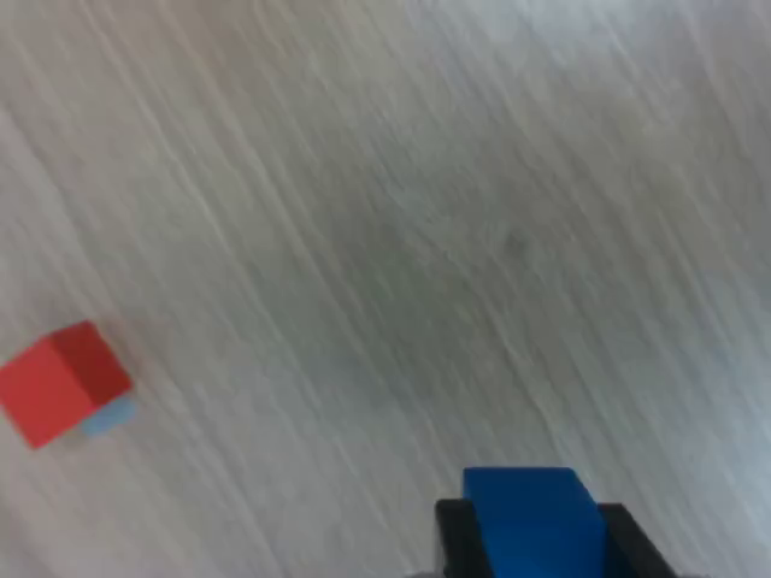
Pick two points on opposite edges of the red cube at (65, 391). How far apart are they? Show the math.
Actual size ≈ 2.5 cm
Edge pixels: (34, 344), (83, 418)
Size in pixels = √((83 − 34)² + (418 − 344)²) = 89 px
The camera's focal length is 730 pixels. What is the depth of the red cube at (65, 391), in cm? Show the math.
Distance = focal length × actual size ÷ size in pixels = 730 × 2.5 ÷ 89 = 20.5 cm
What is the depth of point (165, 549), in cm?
24.6
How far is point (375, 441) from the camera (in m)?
0.230
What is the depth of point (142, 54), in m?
0.216
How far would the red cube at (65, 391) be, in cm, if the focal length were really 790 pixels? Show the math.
Distance = focal length × actual size ÷ size in pixels = 790 × 2.5 ÷ 89 = 22.2 cm
